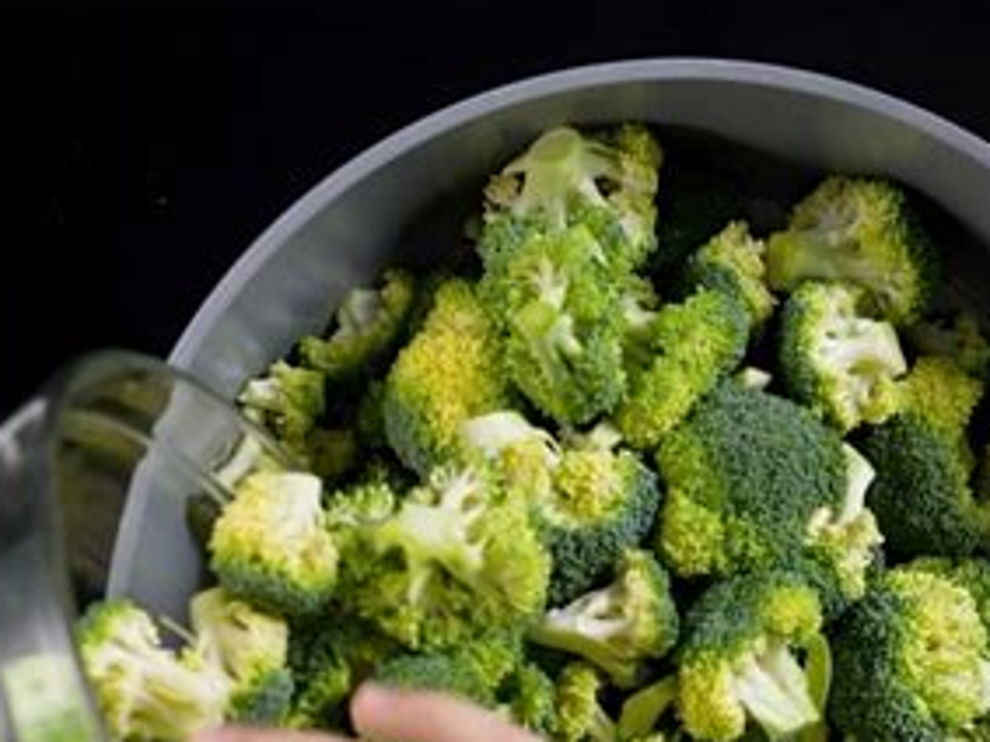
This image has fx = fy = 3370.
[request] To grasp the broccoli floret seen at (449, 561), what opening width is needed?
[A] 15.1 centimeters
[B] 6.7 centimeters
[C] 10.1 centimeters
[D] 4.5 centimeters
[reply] D
